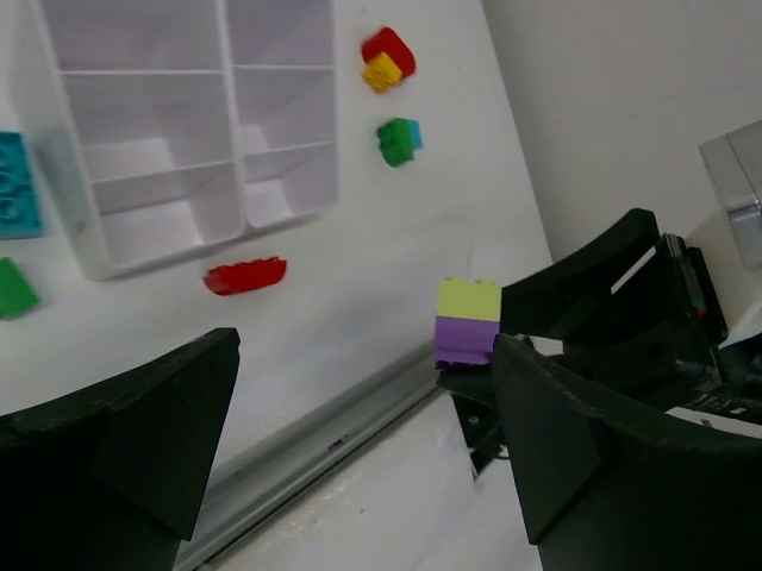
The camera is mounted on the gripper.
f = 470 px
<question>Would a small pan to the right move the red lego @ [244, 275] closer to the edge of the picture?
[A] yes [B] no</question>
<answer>A</answer>
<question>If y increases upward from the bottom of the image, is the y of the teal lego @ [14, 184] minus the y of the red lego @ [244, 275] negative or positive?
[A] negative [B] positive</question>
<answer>B</answer>
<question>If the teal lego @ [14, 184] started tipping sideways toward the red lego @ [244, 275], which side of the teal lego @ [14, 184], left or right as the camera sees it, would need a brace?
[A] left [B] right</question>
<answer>B</answer>
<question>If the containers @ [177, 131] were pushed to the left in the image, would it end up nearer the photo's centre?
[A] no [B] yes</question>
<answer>A</answer>
